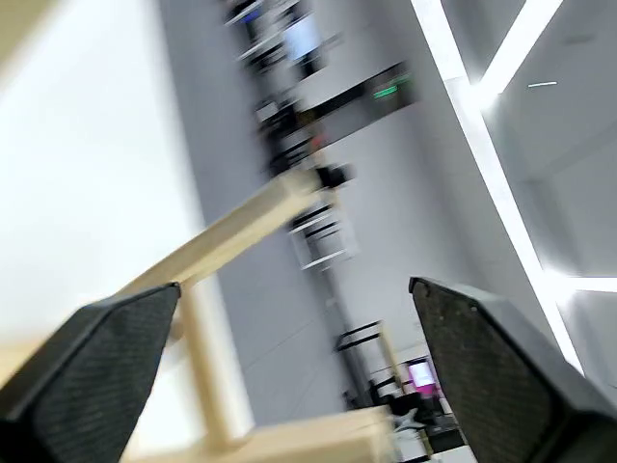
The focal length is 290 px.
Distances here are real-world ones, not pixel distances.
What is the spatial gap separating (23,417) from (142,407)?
0.037 metres

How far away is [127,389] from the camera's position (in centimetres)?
7.1

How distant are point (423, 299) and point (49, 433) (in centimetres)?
9.4

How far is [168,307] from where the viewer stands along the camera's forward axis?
9.2 cm

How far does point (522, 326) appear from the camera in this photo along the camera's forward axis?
61 mm

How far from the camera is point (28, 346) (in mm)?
213

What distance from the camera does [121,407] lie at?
0.069 meters

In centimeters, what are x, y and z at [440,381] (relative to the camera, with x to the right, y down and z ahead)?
(3.9, 3.8, 8.5)

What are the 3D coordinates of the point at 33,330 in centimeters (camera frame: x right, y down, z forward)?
(-20.5, 6.0, 22.0)

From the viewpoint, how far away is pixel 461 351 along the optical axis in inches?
2.89

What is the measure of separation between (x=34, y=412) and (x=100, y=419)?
0.71 inches

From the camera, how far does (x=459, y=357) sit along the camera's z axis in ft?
0.244

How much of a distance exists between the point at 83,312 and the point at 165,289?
0.082 feet

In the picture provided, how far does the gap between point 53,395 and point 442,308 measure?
0.290ft

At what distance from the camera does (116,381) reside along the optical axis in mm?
67

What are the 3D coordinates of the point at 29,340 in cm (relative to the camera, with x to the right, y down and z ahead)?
(-20.4, 6.6, 21.5)

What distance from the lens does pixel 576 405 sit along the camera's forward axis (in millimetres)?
45

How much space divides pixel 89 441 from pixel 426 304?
9.1 centimetres
